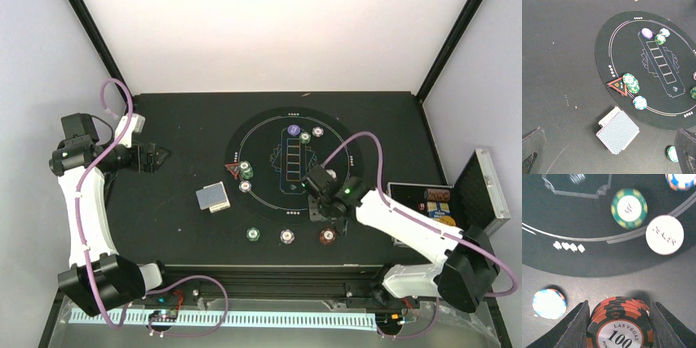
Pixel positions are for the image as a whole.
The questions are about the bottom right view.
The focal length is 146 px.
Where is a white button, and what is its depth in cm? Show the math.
Pixel: (664, 234)
Edges: (664, 215), (664, 254)
Apparent size = 254 - 215 = 39 px
Actual size ≈ 5.0 cm
Depth = focal length * actual size / apparent size = 146 * 5.0 / 39 = 18.7 cm
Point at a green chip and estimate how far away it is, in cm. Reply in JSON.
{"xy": [629, 208], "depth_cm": 16.3}
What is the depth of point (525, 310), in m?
0.207
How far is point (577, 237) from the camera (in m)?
0.193
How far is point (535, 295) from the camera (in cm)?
19.3
